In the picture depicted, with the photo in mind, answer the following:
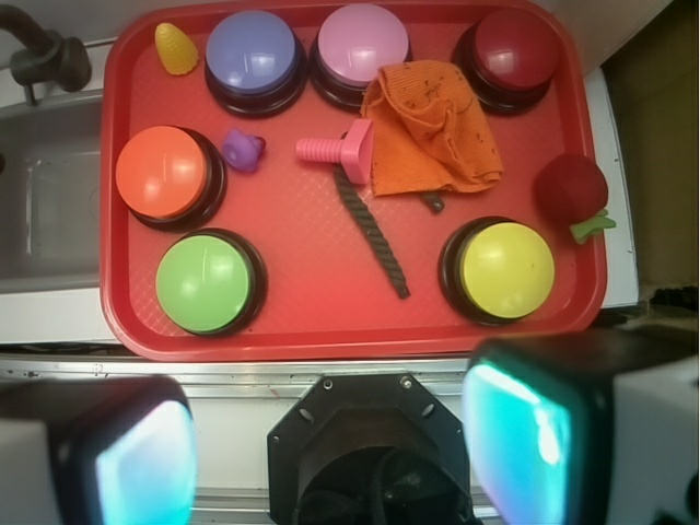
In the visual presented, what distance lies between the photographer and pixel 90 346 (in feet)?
1.008

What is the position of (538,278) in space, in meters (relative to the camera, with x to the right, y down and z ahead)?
(0.156, 0.008, 0.267)

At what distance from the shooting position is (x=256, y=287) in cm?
28.1

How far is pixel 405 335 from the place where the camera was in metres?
0.293

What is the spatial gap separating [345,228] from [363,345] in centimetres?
9.7

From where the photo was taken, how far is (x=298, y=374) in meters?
0.290

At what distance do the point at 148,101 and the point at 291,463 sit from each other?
0.324 meters

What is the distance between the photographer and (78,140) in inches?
12.38

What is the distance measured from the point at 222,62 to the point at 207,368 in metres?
0.245

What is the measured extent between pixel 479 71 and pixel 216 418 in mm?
361

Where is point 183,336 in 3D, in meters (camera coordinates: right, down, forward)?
(-0.125, 0.057, 0.299)

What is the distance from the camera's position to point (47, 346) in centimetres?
30.6

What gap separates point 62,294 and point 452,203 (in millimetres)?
348

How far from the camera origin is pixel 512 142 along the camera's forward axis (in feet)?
1.025

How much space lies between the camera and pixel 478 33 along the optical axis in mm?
286

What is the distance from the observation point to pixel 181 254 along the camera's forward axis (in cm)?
26.6

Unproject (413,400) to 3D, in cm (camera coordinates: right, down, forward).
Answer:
(6.3, 10.3, 27.6)

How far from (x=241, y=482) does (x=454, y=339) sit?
21.1cm
